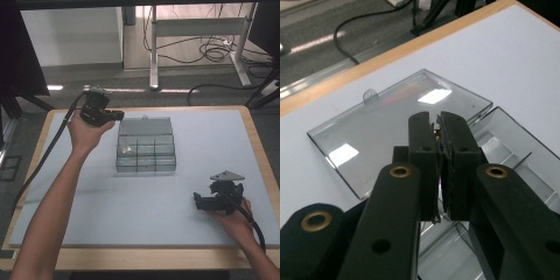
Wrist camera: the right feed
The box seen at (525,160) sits 29.8 cm from the camera.
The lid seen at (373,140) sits 28.4 cm from the camera.
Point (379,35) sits 140.3 cm from the camera.
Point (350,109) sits 32.0 cm from the camera.
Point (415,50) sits 40.0 cm from the camera.
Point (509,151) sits 30.9 cm from the camera.
